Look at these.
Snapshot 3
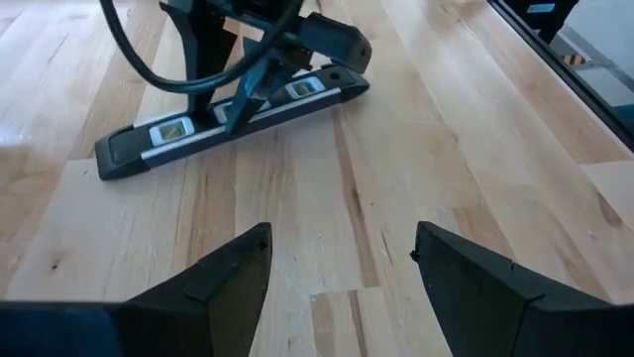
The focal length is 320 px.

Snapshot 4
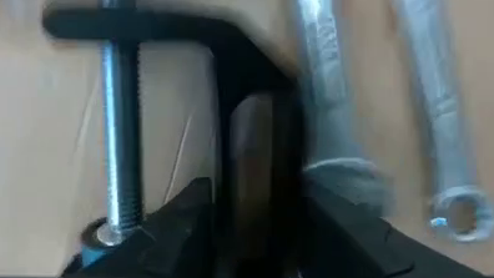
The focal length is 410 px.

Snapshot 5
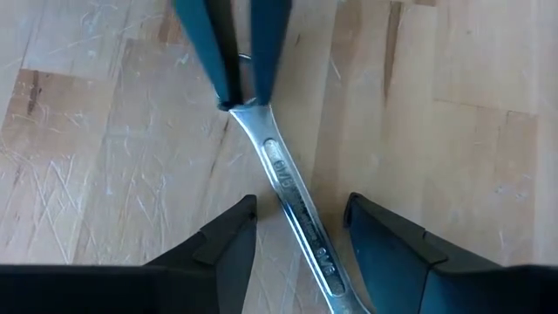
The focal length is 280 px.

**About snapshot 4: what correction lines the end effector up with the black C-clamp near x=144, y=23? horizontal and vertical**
Move 2.6 cm to the left and 4.7 cm up.

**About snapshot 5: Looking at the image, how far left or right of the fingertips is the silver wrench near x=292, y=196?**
Around 0.6 cm to the left.

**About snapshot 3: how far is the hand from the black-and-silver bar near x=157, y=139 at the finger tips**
Estimated at 19.6 cm.

